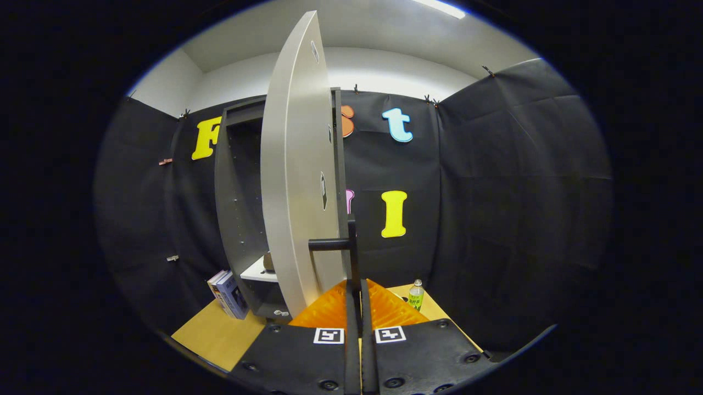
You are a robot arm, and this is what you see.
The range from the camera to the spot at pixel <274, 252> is 10.6 cm.
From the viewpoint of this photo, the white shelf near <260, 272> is 49.0 cm away.
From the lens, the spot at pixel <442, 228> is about 106.8 cm away.
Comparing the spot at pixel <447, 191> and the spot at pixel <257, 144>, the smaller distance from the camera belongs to the spot at pixel <257, 144>.
